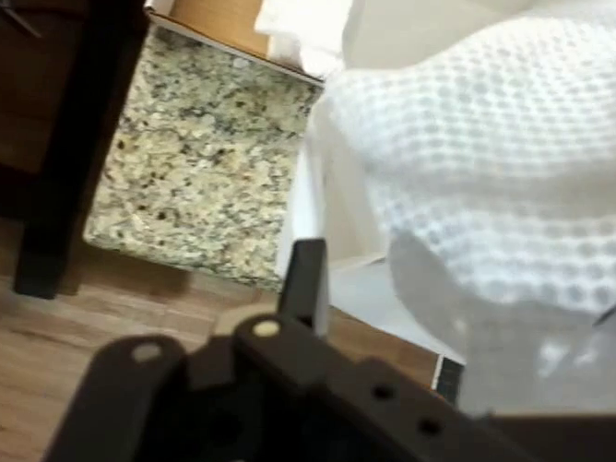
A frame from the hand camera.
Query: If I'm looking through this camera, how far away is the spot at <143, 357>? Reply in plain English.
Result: Close to 11.0 centimeters.
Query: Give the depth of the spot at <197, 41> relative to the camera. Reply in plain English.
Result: Approximately 57.8 centimeters.
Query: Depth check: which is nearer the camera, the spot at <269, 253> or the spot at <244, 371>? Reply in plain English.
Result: Looks like the spot at <244, 371>.
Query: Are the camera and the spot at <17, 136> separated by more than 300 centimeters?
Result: no
